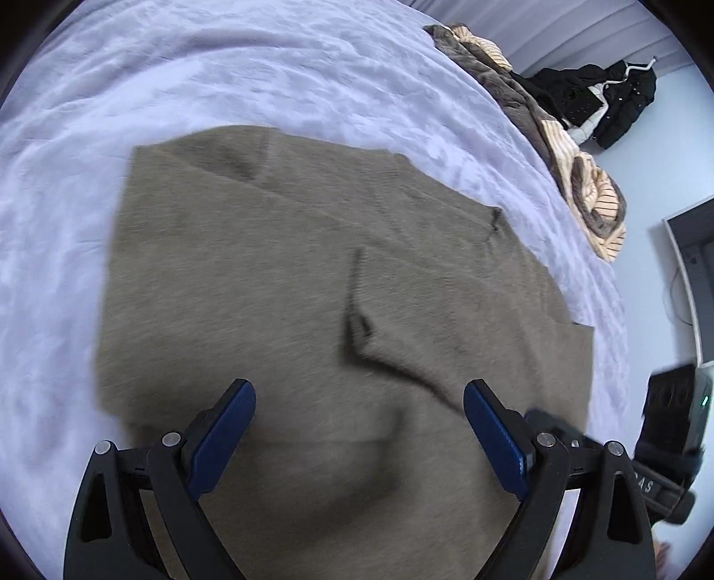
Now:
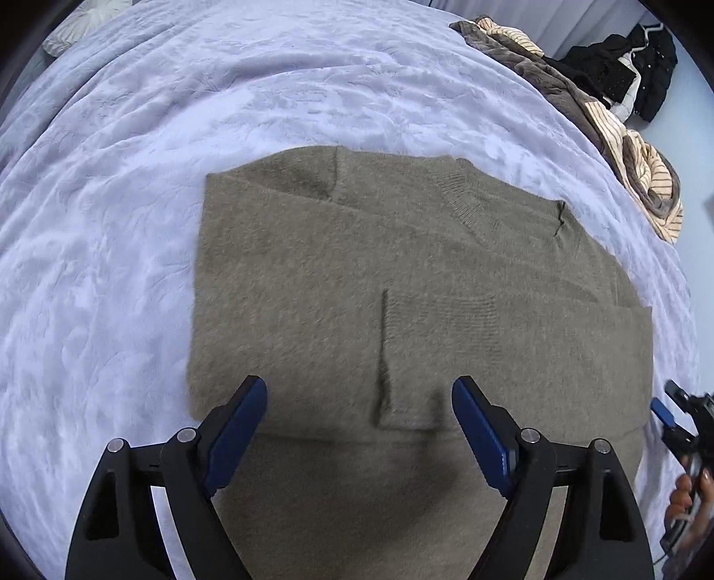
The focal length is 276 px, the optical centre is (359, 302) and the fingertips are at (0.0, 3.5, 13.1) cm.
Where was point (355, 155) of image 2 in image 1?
[286, 139]
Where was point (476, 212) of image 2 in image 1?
[405, 209]
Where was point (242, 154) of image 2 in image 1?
[176, 128]
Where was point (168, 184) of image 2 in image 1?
[97, 154]
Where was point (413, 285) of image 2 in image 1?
[327, 279]
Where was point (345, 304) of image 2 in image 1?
[254, 294]
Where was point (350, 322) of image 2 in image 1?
[258, 313]
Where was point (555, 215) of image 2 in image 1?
[489, 221]
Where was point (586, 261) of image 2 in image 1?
[517, 269]
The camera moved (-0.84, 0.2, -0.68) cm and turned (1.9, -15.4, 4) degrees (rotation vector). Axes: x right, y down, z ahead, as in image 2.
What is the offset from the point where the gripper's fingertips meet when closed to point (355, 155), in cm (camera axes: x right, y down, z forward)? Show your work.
Match in image 1: (286, 139)
Lens distortion: too large to triangulate
Depth by eye ≈ 17.8 cm
Right of the camera ≈ -0.2 cm
Down from the camera ≈ -10.5 cm
From the fingertips = (right, down, depth) − fingertips = (-0.2, -10.5, 17.8) − (0.0, 3.5, 13.1) = (-0.2, -14.0, 4.7) cm
Would the fingertips close on that exact spot? no
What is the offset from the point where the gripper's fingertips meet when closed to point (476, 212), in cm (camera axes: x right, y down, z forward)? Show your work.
Match in image 1: (405, 209)
Lens distortion: too large to triangulate
Depth by eye ≈ 19.6 cm
Right of the camera ≈ 9.2 cm
Down from the camera ≈ -7.2 cm
From the fingertips = (right, down, depth) − fingertips = (9.2, -7.2, 19.6) − (0.0, 3.5, 13.1) = (9.2, -10.7, 6.5) cm
Would the fingertips close on that exact spot? no
